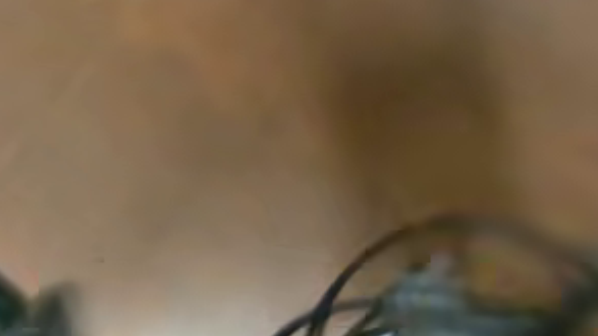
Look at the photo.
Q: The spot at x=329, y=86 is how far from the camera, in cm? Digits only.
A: 41.7
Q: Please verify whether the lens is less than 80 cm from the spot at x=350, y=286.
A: Yes.
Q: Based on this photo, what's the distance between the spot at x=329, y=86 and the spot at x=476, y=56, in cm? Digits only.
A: 8.9
